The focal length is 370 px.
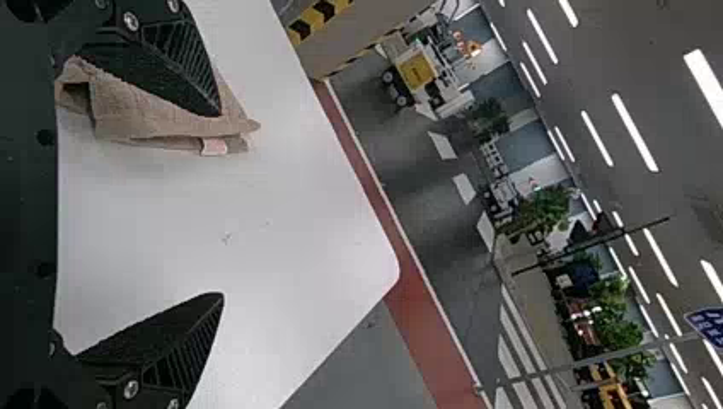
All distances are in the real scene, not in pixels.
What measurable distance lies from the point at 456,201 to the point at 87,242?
5983 mm

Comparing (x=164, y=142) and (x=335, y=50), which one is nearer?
(x=164, y=142)

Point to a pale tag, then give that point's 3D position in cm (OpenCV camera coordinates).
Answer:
[214, 147], at (-14.4, -5.2, 34.6)

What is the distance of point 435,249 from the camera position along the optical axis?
3.971m

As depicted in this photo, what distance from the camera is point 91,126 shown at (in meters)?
0.260

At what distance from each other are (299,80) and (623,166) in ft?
25.758

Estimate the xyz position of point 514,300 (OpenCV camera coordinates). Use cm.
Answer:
(248.7, 165.8, 624.1)

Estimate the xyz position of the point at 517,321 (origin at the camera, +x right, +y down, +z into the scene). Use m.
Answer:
(2.322, 1.829, 5.689)

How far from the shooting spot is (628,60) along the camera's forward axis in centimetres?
440.0

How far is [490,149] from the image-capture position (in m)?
13.078

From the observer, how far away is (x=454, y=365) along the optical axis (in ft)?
9.727

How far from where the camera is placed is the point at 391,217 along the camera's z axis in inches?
128.31

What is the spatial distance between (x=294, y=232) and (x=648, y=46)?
4800 mm

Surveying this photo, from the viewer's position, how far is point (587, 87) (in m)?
6.525

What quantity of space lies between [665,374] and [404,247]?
44.820 ft

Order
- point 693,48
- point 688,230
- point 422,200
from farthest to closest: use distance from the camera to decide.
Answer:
1. point 688,230
2. point 422,200
3. point 693,48

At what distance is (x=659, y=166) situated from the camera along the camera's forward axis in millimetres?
5083

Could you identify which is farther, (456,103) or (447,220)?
(456,103)
